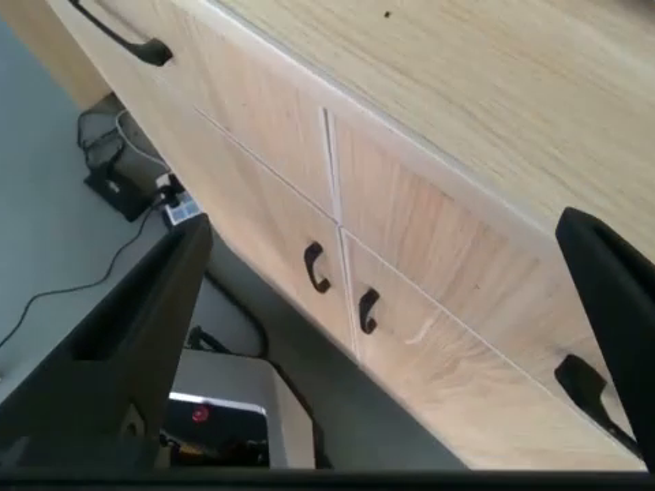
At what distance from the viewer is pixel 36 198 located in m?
1.249

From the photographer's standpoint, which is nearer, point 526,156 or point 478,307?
point 526,156

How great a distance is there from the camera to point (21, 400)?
69 millimetres

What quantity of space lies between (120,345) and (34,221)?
1364 millimetres

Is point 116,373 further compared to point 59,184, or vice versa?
point 59,184

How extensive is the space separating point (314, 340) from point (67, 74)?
104.3cm

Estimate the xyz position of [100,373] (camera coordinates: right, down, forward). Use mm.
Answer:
(-36, 21, 74)

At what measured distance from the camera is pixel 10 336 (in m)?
1.121

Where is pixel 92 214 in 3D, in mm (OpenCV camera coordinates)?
(-620, -81, 1215)

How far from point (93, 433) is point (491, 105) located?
0.591ft

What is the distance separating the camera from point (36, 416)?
0.067 meters

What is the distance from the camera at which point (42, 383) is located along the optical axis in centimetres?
7.2

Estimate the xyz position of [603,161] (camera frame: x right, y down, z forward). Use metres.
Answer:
(0.112, -0.034, 0.174)

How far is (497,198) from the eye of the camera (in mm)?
171

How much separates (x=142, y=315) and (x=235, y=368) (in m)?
0.911

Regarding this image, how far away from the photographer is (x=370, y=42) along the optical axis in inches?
7.83

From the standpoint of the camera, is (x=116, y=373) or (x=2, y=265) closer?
(x=116, y=373)

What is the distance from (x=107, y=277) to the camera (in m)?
1.152

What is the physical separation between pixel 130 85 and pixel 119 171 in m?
0.855

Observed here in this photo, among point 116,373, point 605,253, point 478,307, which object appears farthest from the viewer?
point 478,307

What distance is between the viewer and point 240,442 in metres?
0.956

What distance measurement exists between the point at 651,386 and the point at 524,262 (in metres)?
0.113

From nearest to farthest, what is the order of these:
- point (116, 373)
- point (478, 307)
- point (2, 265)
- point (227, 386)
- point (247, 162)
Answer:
point (116, 373) → point (478, 307) → point (247, 162) → point (227, 386) → point (2, 265)
